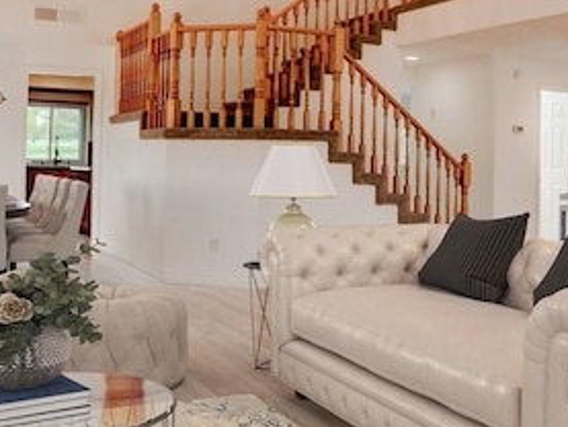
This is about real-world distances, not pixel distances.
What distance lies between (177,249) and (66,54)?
3568 mm

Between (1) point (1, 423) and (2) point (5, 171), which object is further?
(2) point (5, 171)

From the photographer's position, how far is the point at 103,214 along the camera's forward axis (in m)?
9.54

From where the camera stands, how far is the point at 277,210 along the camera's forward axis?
24.0ft

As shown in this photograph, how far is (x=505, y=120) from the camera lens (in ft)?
30.6

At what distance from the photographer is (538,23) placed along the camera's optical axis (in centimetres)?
691

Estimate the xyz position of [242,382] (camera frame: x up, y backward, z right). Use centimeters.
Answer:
(-85, -425, -20)

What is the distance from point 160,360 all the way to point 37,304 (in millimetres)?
1709

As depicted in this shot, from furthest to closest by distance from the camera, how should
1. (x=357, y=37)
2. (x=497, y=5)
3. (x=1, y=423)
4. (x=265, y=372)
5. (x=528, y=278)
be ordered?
(x=357, y=37)
(x=497, y=5)
(x=265, y=372)
(x=528, y=278)
(x=1, y=423)

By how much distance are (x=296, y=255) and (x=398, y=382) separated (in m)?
1.11

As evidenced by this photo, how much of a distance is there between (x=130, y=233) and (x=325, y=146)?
92.5 inches

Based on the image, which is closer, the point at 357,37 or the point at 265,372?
the point at 265,372

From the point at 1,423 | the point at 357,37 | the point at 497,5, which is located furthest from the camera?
the point at 357,37

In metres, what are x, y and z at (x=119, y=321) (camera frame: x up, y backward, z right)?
(-0.51, -4.04, -0.77)

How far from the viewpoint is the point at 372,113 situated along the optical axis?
7.71 m

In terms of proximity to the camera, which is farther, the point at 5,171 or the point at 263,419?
the point at 5,171

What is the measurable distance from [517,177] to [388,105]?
8.76 feet

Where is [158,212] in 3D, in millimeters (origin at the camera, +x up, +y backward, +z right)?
(17, -7642, -1119)

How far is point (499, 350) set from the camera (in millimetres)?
2589

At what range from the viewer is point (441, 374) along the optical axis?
263cm

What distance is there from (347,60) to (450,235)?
4086mm

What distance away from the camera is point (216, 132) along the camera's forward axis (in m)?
7.34

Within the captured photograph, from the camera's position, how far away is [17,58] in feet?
31.7
